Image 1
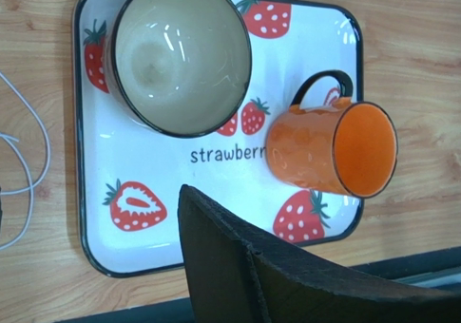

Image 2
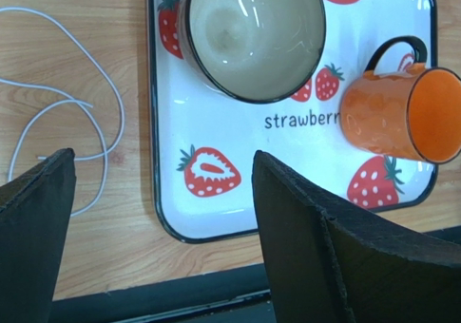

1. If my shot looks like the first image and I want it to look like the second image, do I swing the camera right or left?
Left.
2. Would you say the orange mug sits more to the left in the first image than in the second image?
Yes.
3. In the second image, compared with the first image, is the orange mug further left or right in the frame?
Right.
